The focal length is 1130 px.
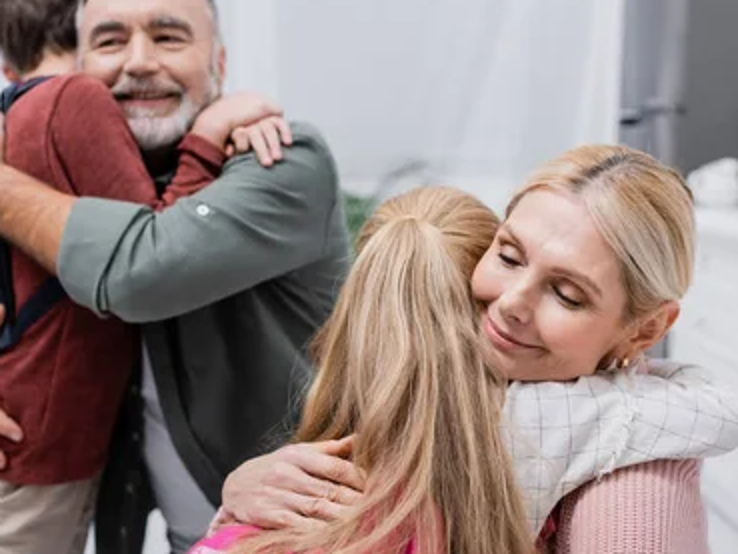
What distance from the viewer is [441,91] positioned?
14.7 feet

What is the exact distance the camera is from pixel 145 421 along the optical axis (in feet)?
5.21

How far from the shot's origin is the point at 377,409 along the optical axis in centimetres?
100

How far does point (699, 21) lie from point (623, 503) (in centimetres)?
305

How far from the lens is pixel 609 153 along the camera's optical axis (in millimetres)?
1069

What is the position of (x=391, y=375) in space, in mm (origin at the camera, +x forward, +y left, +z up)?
(1008, -20, -87)

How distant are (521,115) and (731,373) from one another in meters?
1.68

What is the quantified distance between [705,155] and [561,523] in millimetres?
2941

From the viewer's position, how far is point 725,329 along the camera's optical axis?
320cm

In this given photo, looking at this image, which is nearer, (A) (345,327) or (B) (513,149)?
(A) (345,327)

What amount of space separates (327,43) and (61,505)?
319 cm

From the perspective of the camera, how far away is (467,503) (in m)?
0.97

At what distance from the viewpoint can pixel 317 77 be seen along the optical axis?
4462 mm

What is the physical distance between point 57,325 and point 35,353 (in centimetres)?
5

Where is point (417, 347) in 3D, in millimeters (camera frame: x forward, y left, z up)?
(1017, -43, -63)

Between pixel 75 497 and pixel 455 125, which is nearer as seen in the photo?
pixel 75 497

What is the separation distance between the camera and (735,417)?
1.05 m

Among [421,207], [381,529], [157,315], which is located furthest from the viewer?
[157,315]

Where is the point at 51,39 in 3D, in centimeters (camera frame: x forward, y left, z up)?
(169, 48, 36)

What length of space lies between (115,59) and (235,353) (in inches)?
17.2

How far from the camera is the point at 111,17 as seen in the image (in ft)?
5.08

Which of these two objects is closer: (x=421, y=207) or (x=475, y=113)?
(x=421, y=207)

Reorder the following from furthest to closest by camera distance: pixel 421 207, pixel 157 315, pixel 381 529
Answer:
pixel 157 315
pixel 421 207
pixel 381 529
